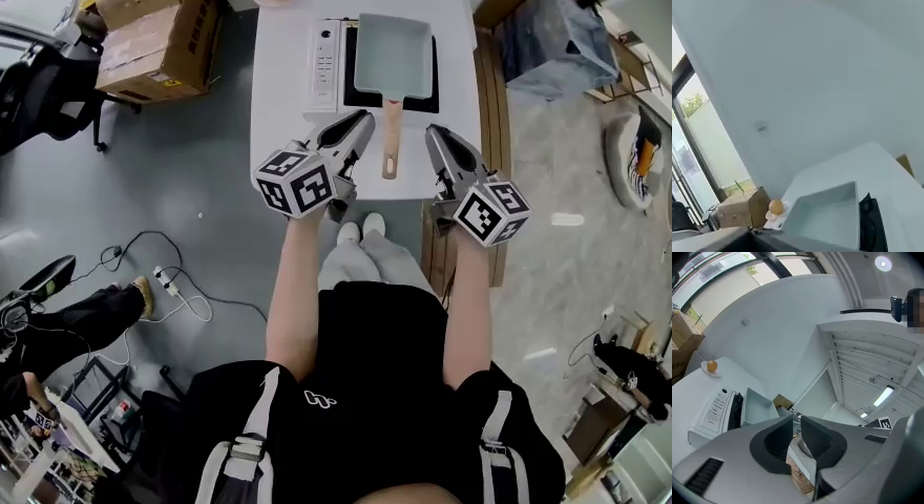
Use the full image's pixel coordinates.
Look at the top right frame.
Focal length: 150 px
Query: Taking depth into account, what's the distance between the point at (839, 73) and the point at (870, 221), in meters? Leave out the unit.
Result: 1.13
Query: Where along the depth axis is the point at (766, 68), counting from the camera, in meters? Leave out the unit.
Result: 1.36
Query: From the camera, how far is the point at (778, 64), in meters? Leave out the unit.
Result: 1.33
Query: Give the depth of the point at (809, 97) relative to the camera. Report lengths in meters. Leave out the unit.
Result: 1.31
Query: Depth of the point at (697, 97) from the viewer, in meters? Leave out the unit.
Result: 1.97
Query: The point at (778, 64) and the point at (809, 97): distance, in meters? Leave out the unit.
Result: 0.39
